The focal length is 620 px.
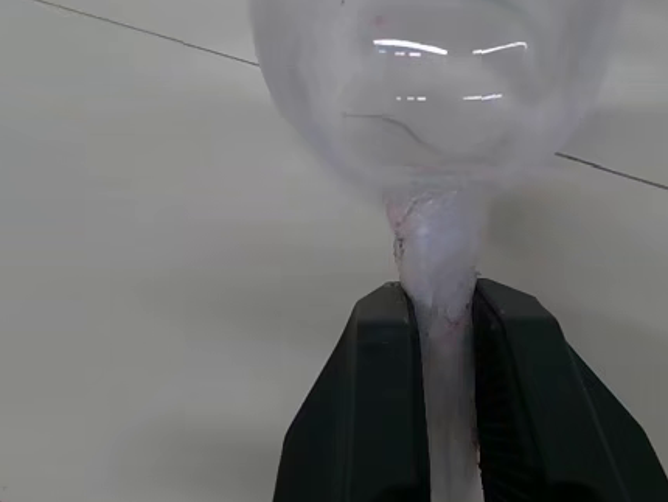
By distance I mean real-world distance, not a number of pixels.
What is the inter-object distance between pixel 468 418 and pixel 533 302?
19 mm

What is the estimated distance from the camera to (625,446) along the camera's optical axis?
0.201ft

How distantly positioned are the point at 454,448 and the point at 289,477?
0.030 metres

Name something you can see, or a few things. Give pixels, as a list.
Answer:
- wine glass (434, 39)

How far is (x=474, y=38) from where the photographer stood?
0.479ft

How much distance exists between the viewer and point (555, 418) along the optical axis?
0.062m

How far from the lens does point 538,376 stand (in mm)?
66

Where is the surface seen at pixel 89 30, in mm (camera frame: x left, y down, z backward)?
(70, -63, -177)

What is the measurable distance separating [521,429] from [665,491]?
15mm

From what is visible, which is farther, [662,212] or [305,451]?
[662,212]

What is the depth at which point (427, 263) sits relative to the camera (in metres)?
0.085

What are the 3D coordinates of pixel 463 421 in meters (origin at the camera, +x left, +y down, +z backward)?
(-0.018, 0.023, -0.083)

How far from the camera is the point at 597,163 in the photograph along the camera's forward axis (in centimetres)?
14.1

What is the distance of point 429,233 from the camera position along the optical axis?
8.6cm

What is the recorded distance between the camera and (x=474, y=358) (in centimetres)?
8.2
